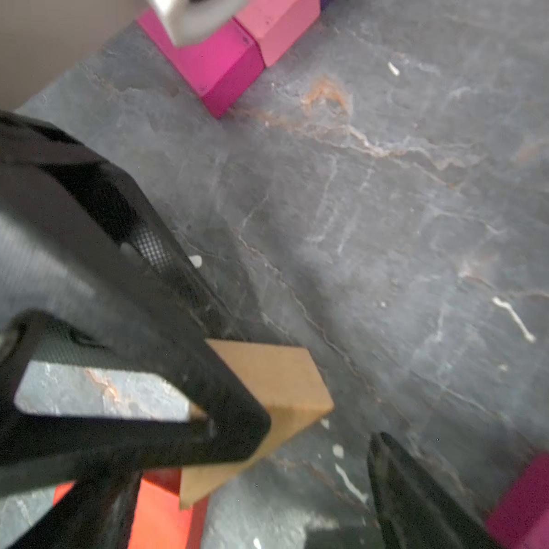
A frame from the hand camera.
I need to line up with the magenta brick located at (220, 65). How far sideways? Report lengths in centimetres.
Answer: 1.5 to the left
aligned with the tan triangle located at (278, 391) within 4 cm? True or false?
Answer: True
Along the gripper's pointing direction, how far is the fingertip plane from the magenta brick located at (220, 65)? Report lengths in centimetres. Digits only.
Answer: 7.8
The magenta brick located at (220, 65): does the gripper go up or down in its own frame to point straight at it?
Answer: up
